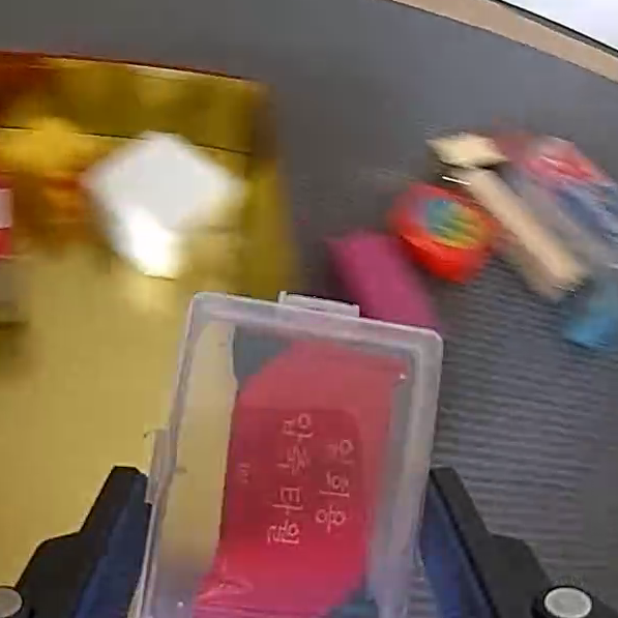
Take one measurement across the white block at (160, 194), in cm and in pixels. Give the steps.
Real span ≈ 6.0 cm
Edges: (110, 246), (202, 152)
Span in pixels = √((202 − 110)² + (246 − 152)²) = 132 px
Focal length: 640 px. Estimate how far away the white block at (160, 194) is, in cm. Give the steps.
Distance from the camera = focal length × real span / span in pixels = 640 × 6.0 / 132 = 29.1 cm
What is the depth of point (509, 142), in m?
0.368
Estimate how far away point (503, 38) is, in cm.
47.4
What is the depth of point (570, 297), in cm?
33.4
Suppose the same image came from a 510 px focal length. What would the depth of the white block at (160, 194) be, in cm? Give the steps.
Distance from the camera = focal length × real span / span in pixels = 510 × 6.0 / 132 = 23.2 cm
